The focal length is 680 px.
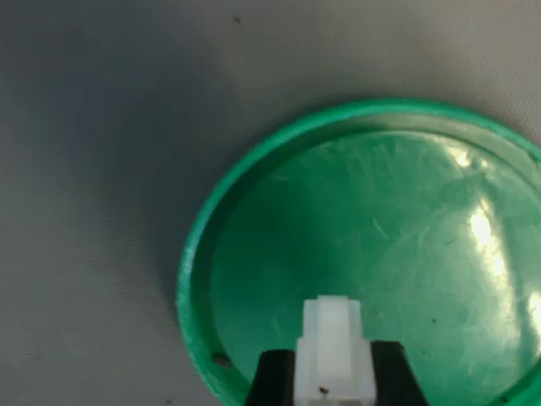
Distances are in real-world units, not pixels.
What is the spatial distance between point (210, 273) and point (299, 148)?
0.033 m

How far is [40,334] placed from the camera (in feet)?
0.504

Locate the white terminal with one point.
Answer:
[331, 375]

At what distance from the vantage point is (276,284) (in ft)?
0.473

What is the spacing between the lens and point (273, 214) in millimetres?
138

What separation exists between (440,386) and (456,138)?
59mm

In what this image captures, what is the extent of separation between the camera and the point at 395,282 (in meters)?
0.143

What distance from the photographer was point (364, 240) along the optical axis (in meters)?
0.140

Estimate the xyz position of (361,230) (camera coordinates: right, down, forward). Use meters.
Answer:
(0.019, 0.006, 0.139)

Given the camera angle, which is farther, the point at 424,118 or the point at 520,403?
the point at 520,403

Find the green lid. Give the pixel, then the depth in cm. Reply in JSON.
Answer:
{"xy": [409, 249], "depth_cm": 14.0}

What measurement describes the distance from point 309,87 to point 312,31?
10mm

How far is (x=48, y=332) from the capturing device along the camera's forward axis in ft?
0.503

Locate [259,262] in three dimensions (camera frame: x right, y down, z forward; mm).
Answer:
(-2, 13, 142)

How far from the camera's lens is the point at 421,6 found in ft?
0.406

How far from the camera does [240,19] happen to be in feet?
0.412

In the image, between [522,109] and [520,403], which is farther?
[520,403]

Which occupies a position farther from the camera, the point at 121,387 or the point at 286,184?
the point at 121,387
